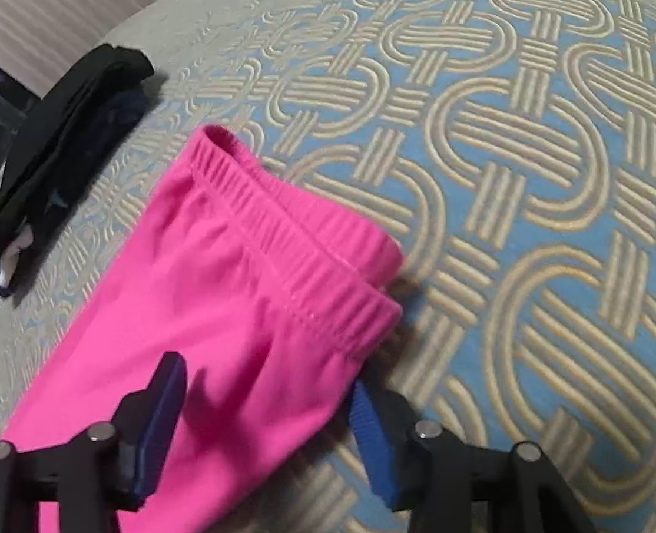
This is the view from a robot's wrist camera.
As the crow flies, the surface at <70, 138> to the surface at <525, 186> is 38.7 centimetres.
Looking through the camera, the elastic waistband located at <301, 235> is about 11.7 centimetres away.
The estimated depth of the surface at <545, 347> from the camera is 9.9 centimetres.
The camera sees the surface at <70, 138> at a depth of 28.5 centimetres.
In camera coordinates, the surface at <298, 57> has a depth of 23.3 centimetres.
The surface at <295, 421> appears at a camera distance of 11.3 centimetres.
